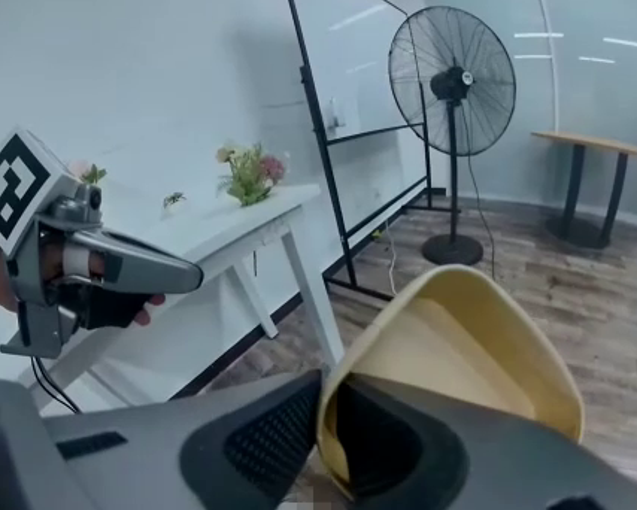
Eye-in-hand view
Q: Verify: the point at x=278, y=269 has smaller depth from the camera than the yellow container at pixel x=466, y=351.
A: No.
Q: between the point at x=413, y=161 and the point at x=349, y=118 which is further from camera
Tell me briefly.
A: The point at x=413, y=161, I'd say.
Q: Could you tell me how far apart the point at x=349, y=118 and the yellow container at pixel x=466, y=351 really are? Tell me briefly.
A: About 108.0 cm apart.
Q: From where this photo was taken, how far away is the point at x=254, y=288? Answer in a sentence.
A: That's 105.8 cm.
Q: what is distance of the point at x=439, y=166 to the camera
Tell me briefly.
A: 229.1 cm from the camera.
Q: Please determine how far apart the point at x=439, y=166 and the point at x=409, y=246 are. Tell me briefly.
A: Estimated: 139.1 cm.
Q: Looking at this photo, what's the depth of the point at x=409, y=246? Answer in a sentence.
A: Its depth is about 159.6 cm.
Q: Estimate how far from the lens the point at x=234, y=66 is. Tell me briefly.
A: Maybe 80.5 cm.
